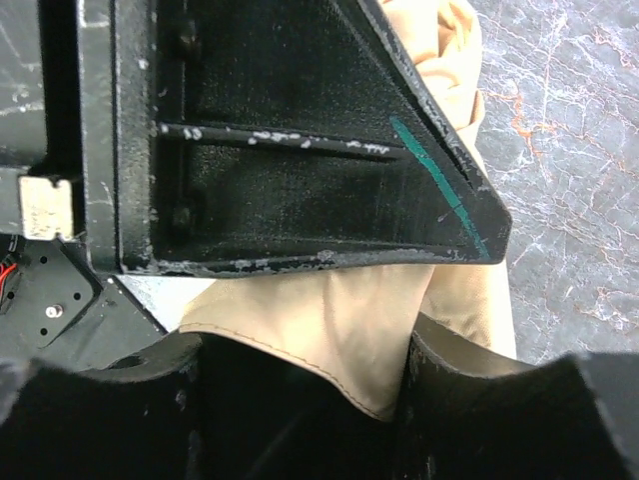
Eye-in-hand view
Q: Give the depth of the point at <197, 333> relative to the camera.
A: 3.6 inches
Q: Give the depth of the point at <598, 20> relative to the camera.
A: 10.8 inches
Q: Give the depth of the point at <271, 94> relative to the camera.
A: 2.8 inches
